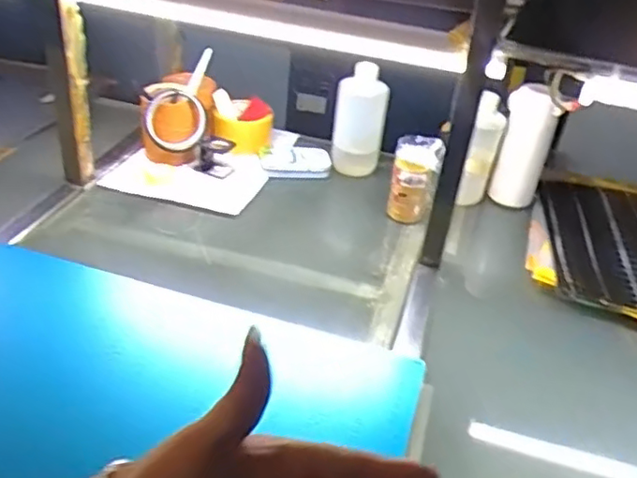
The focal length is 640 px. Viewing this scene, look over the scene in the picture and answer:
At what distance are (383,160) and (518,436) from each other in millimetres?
463

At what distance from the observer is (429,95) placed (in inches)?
37.48

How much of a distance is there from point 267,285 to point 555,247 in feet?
1.333

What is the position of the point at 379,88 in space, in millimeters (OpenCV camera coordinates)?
(90, -221, 944)

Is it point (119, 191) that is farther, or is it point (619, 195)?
point (619, 195)

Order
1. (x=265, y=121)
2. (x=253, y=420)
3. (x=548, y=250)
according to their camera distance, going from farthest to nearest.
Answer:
(x=265, y=121), (x=548, y=250), (x=253, y=420)

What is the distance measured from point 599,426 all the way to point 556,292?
0.780ft

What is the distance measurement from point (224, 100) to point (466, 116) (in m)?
0.442

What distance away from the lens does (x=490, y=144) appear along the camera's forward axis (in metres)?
0.904

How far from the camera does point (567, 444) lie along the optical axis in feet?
2.968

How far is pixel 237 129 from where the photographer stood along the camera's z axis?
37.76 inches

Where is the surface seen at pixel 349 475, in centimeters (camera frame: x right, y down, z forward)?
(1.6, 11.9, 32.2)

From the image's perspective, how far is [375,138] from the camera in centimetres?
101.7

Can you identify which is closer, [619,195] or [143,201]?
[143,201]

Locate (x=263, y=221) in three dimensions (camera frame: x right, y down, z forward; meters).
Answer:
(-0.078, -0.025, 0.909)

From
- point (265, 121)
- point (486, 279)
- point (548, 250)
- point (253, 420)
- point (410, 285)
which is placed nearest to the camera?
point (253, 420)

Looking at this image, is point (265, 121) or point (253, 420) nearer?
point (253, 420)

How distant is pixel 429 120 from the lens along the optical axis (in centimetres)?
98.2

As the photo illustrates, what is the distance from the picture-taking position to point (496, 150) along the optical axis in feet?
3.076

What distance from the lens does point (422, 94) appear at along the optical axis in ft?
3.105

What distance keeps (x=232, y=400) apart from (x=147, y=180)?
68.6cm

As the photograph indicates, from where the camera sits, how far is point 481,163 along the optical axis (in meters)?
0.916

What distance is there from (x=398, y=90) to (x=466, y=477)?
1.856 feet
